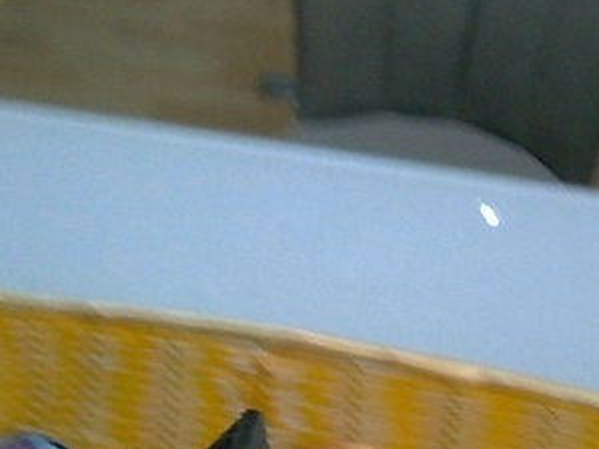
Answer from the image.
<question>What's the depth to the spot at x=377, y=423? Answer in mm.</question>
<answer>362</answer>
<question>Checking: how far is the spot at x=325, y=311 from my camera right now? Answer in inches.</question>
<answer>19.5</answer>
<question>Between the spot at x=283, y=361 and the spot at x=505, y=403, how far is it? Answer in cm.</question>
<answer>10.2</answer>
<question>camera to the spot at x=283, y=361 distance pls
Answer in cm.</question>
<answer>36.2</answer>
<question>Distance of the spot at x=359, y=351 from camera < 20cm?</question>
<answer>no</answer>
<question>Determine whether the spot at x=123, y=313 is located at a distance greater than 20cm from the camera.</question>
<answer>yes</answer>
